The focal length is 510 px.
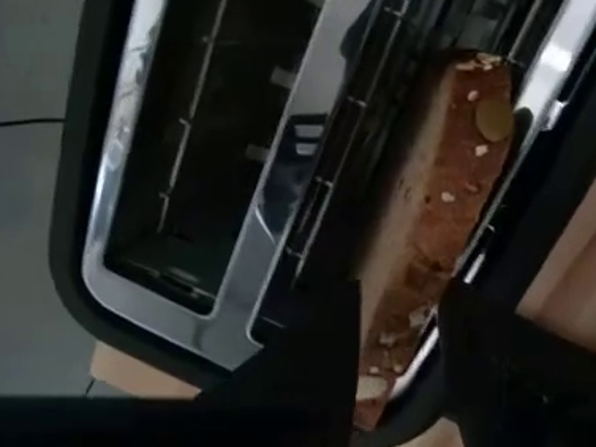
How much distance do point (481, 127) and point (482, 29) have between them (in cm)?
3.3

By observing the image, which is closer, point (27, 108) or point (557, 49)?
point (557, 49)

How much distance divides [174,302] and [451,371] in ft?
0.295

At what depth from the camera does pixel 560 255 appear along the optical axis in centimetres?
29.2

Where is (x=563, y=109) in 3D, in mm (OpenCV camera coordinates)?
(61, -26, 110)

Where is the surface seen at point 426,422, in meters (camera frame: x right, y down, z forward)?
(0.039, 0.060, 0.152)

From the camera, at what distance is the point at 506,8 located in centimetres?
10.7

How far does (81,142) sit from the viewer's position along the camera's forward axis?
0.509 feet

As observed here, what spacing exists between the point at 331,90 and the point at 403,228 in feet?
0.134

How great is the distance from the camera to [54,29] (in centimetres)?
127.9

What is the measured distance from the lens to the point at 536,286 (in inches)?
11.89

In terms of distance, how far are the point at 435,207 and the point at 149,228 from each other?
9.8 cm

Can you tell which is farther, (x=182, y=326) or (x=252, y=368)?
(x=182, y=326)

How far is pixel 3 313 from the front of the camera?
1640 millimetres

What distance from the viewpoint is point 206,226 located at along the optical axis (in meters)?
0.157

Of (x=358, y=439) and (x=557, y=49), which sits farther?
(x=358, y=439)

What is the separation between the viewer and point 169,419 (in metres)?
0.036

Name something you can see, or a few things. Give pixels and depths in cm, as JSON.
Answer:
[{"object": "toast slice", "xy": [446, 195], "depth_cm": 9.5}]
